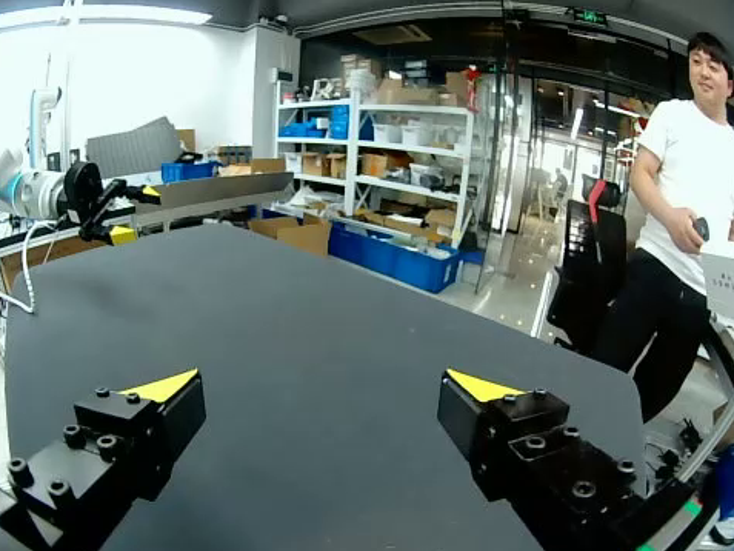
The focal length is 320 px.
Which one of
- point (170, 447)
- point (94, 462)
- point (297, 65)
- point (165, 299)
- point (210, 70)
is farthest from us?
point (297, 65)

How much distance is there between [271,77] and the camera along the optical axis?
327.3 centimetres

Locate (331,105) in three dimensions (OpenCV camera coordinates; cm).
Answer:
(-32.7, -176.2, 302.8)

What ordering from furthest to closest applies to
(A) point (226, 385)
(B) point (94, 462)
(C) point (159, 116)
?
(C) point (159, 116)
(A) point (226, 385)
(B) point (94, 462)

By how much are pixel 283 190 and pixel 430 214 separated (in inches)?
50.64

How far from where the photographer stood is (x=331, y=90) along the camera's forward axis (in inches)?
119.08

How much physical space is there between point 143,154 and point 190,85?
1.03m

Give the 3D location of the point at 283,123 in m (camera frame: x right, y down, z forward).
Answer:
(-0.969, -1.842, 3.539)

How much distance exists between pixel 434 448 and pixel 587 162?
5.35 meters

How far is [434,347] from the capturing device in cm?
46.5

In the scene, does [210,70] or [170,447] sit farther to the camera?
[210,70]

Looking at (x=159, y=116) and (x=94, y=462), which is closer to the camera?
(x=94, y=462)

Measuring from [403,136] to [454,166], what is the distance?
548 mm

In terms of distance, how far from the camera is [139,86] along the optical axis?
225.5 centimetres

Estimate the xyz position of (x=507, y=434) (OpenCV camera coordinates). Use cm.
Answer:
(3.7, 4.1, 7.1)

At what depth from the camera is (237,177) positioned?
2093mm

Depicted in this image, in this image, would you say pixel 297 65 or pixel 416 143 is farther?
pixel 297 65

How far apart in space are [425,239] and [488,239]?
0.54 m

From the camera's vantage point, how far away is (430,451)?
28.7 centimetres

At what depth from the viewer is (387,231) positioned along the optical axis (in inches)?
109.41

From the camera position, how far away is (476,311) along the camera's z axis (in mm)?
2191

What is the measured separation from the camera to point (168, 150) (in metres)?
2.58

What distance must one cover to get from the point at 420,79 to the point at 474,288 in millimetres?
1792
